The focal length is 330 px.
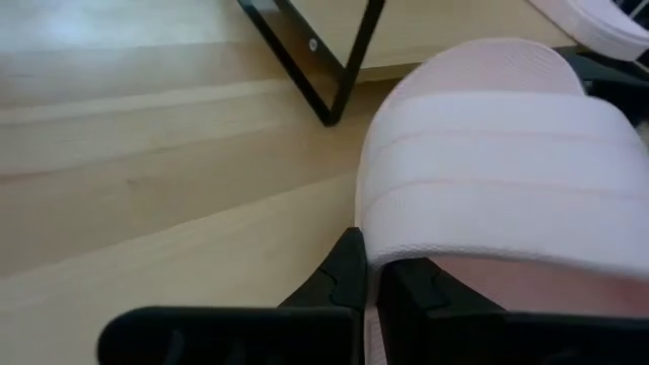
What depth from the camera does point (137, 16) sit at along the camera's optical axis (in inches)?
9.43

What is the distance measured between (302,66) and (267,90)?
0.042 meters

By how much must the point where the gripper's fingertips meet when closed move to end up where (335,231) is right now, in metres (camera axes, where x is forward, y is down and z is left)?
(0.072, 0.006, 0.006)

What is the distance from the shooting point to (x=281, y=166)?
0.197 meters

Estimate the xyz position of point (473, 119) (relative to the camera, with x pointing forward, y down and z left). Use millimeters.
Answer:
(107, -22, -47)

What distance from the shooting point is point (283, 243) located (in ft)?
0.550

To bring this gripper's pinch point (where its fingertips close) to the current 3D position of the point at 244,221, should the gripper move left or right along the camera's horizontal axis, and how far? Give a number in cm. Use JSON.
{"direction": "left", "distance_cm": 5.2}

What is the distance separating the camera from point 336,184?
20.2cm

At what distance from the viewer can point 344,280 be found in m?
0.067

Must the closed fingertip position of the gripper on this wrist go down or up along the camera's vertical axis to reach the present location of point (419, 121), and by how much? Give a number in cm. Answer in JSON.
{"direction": "up", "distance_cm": 4.1}

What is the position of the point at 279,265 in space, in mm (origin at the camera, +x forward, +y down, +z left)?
(160, 39, 23)

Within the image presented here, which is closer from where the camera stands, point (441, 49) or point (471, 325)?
point (471, 325)

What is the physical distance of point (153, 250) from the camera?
0.481ft

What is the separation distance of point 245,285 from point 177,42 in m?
0.187

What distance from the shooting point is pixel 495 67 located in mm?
117

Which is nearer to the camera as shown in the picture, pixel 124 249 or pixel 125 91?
pixel 124 249

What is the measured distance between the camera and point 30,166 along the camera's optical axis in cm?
15.3

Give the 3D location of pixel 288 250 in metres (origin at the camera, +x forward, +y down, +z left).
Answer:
(0.166, 0.033, 0.020)

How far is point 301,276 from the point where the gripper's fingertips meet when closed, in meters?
0.061

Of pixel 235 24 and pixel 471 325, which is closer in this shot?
pixel 471 325

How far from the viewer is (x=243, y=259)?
0.515ft

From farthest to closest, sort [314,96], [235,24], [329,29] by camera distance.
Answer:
[235,24], [314,96], [329,29]

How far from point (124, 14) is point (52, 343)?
8.74 inches

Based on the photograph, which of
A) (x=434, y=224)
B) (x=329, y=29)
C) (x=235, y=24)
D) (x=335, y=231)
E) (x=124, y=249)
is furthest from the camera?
(x=235, y=24)

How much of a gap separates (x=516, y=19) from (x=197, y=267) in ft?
1.266

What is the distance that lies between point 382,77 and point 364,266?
0.169 metres
